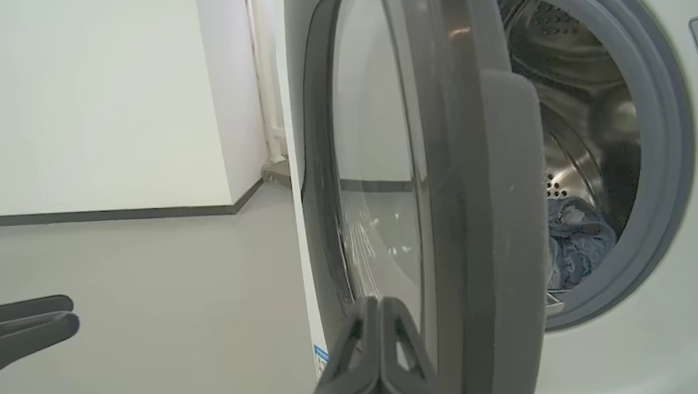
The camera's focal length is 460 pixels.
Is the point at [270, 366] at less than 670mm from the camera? nope
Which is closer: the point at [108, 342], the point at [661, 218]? The point at [661, 218] sits closer.
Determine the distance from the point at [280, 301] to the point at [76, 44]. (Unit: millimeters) About 1234mm.
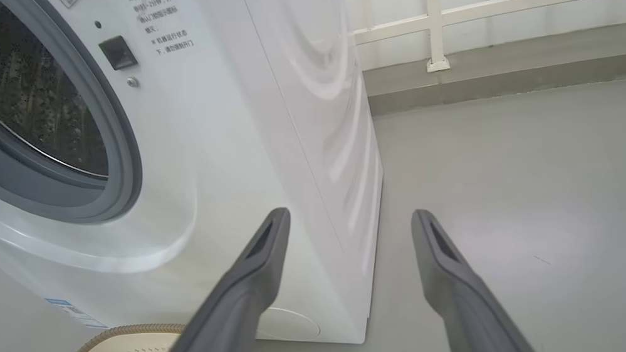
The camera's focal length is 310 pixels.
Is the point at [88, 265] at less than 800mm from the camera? yep
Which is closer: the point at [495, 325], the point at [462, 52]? The point at [495, 325] sits closer.
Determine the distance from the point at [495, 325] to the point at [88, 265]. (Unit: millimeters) About 524mm.
